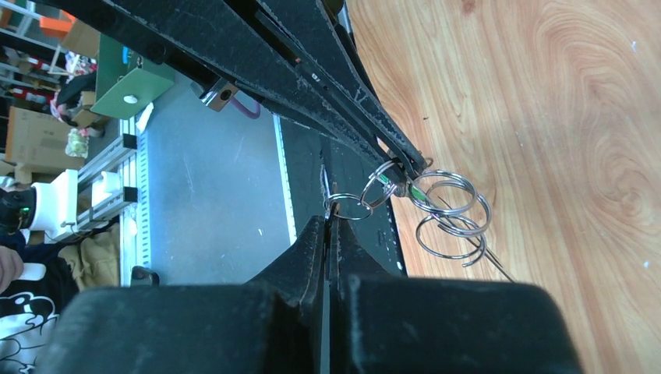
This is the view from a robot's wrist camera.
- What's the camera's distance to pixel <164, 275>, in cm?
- 55.0 centimeters
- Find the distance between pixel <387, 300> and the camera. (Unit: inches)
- 1.3 inches
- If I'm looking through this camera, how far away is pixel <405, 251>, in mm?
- 305 millimeters
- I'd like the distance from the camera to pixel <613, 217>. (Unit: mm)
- 220 millimeters
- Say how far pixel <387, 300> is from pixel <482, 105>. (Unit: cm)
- 28.6 centimeters
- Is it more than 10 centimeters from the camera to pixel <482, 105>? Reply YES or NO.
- YES
